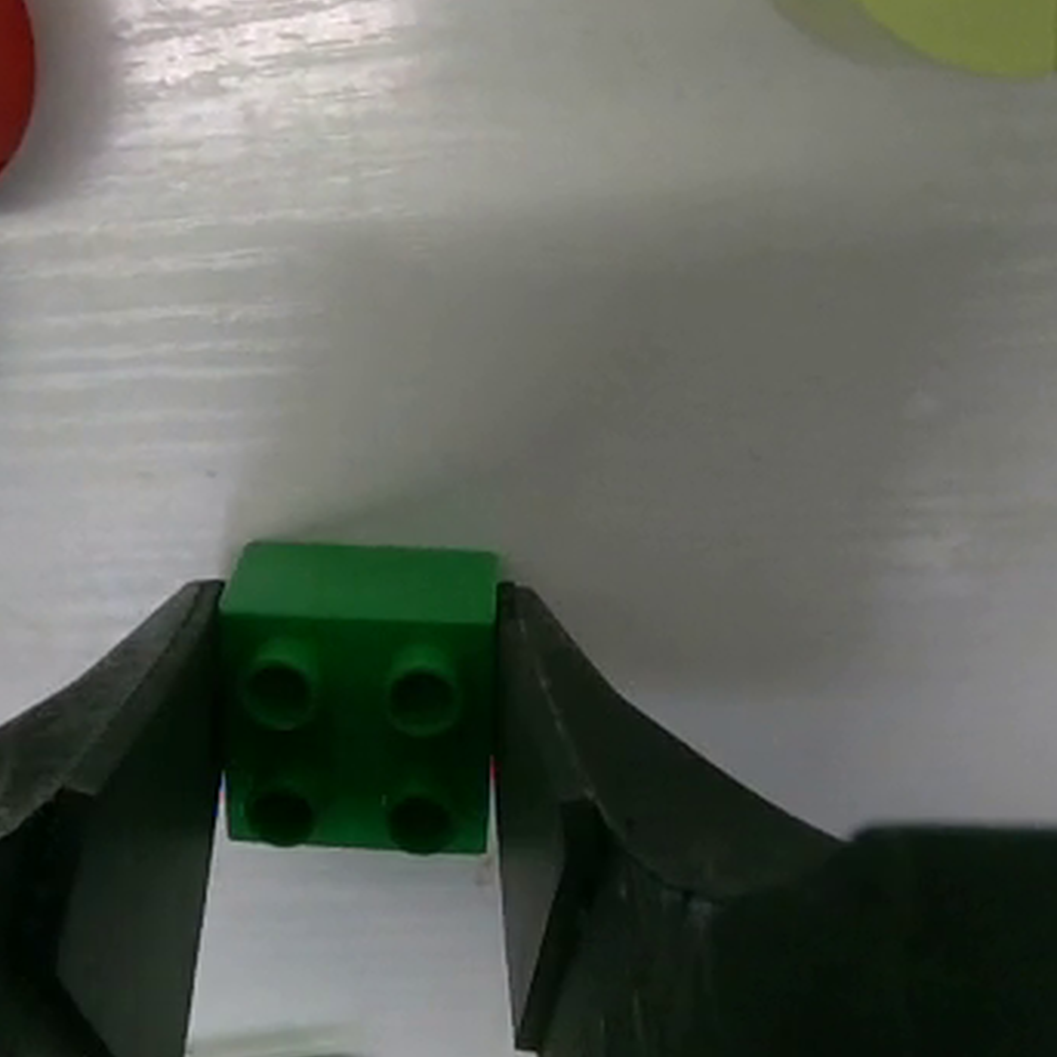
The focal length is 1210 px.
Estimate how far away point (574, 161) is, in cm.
13.3
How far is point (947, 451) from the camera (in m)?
0.140
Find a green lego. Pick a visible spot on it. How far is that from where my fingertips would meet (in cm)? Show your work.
Where the fingertips would meet: at (358, 618), depth ≈ 14.9 cm
Green lego: at (355, 648), depth ≈ 13.2 cm
Forward = object depth − fingertip depth = 13.2 − 14.9 = -1.7 cm
Right of the fingertips ≈ 0.0 cm
Down from the fingertips ≈ 0.1 cm
Distance = √(forward² + right² + down²) = √((-1.7)² + 0.0² + 0.1²) = 1.7 cm
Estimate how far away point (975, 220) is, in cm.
13.1
